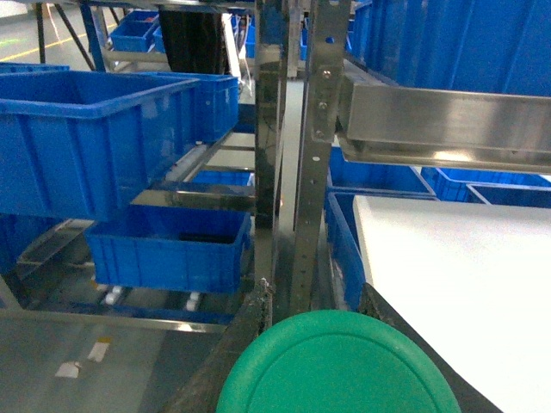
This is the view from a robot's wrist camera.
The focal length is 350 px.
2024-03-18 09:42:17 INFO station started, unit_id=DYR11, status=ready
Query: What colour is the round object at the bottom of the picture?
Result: Green
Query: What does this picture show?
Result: It shows a metal-framed workstation with blue bins on its left side, a white flat surface on the right and a round green object close to the camera.
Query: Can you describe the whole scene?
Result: Upright metal posts and horizontal bars form a frame across the view, with blue plastic bins at two levels on the left. On the right, a flat white surface sits below a wide metal beam, with more blue behind it. A round green object with dark parts around it is close to the camera at the bottom.
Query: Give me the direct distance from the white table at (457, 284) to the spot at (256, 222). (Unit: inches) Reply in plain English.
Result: A string stretched from the white table at (457, 284) to the spot at (256, 222) would measure 15.2 inches.
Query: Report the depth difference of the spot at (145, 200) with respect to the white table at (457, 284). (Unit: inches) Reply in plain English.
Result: The spot at (145, 200) sits deeper in the scene than the white table at (457, 284), by 9.5 inches.
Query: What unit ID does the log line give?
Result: The unit ID is DYR11.
